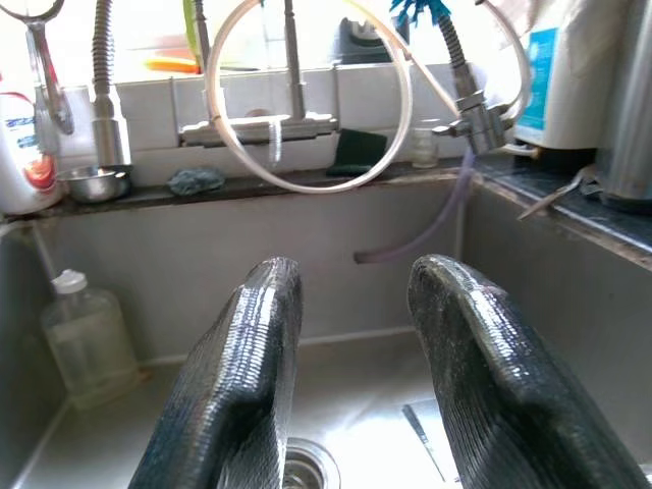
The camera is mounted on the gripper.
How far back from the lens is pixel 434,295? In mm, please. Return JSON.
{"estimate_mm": 86}
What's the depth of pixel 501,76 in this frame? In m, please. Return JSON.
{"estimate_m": 0.492}
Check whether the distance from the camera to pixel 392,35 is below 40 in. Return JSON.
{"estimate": true}
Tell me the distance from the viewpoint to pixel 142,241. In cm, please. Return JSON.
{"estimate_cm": 49.3}
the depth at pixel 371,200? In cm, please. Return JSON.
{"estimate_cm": 50.9}
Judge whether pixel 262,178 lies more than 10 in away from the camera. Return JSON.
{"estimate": true}
